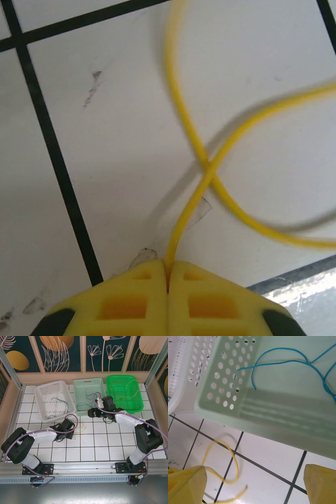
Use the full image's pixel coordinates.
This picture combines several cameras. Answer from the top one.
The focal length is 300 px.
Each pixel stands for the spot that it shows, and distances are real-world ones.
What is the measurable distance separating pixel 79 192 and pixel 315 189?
0.08 meters

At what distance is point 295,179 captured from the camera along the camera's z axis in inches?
3.89

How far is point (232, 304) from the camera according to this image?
7.1cm

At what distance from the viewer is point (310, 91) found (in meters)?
0.10

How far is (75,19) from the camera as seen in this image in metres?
0.10

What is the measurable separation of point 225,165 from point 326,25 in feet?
0.19

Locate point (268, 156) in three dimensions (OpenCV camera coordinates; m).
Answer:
(0.033, -0.004, 0.099)

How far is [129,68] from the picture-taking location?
9.7cm

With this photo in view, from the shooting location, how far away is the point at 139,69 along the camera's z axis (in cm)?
9.7

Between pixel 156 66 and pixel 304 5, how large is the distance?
54mm

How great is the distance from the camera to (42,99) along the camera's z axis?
95 mm

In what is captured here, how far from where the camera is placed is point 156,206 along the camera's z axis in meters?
0.10

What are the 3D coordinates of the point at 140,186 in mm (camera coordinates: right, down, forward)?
(-9, 6, 96)

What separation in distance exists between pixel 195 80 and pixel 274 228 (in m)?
0.05
